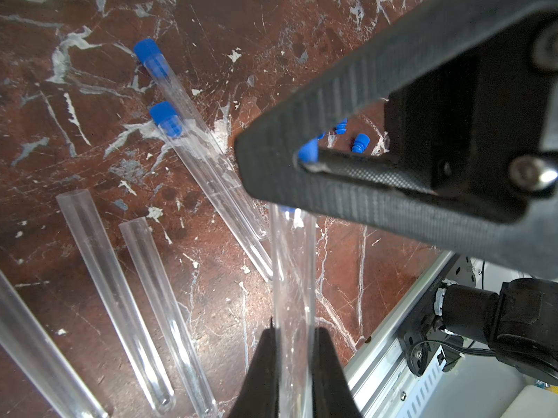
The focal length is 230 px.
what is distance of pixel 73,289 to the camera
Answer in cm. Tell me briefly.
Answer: Pixel 73,289 lies at roughly 15.5 centimetres from the camera.
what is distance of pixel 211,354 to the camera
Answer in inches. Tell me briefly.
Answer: Looking through the camera, pixel 211,354 is about 7.4 inches away.
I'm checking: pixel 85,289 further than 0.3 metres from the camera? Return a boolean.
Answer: False
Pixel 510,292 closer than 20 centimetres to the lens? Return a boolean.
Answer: False
